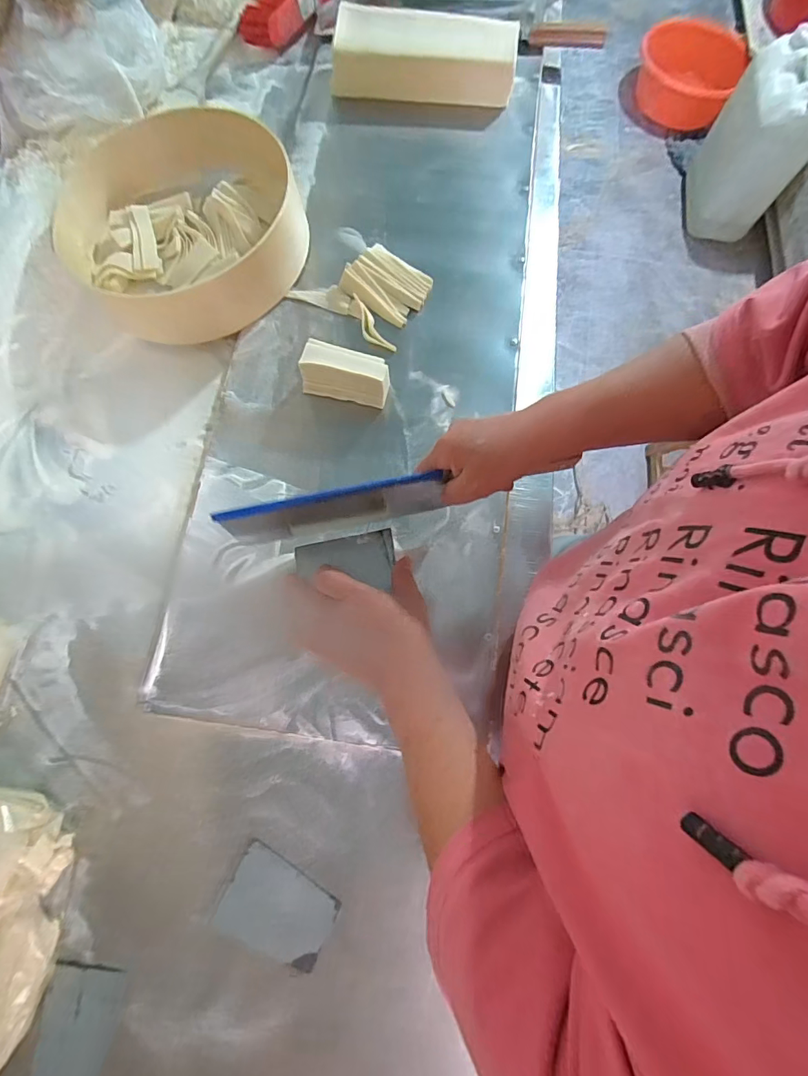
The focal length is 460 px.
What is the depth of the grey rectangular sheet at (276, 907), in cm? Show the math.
Edges: (230, 880), (330, 933)
Physical size ≈ 10.4 cm
Size in the image = sqrt((330 - 230)^2 + (933 - 880)^2) = 113 px
Distance = focal length * physical size / size in the image = 460 * 10.4 / 113 = 42.3 cm
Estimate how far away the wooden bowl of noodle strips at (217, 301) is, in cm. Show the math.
Edges: (52, 226), (308, 226)
Physical size ≈ 32.1 cm
Size in the image = 308 - 52 = 256 px
Distance = focal length * physical size / size in the image = 460 * 32.1 / 256 = 57.7 cm
